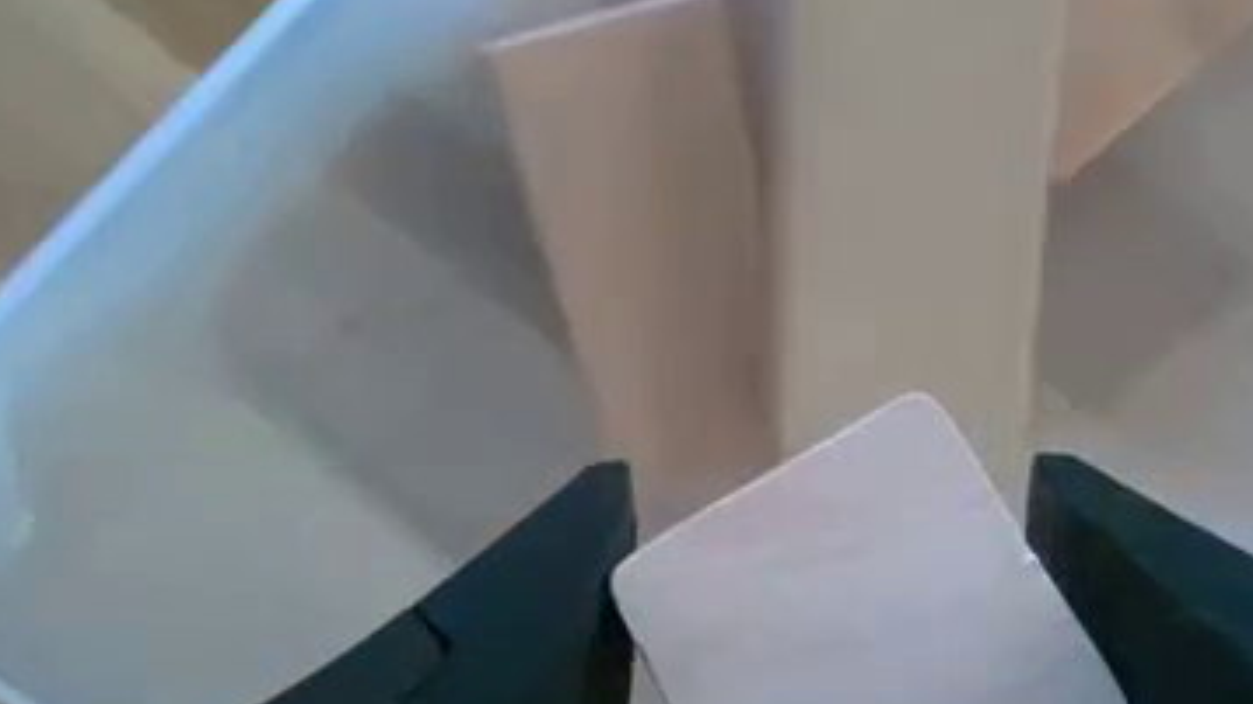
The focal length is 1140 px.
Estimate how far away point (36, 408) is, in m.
0.175
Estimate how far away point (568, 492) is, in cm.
9.8
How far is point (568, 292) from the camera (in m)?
0.138
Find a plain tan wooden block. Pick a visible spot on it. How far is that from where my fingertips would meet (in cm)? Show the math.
Where the fingertips would meet: pixel (840, 507), depth ≈ 10.9 cm
Plain tan wooden block: pixel (911, 117), depth ≈ 12.5 cm
Forward = object depth - fingertip depth = 12.5 - 10.9 = 1.6 cm
Right of the fingertips ≈ 0.9 cm
Down from the fingertips ≈ -4.0 cm
Distance = √(forward² + right² + down²) = √(1.6² + 0.9² + (-4.0)²) = 4.4 cm
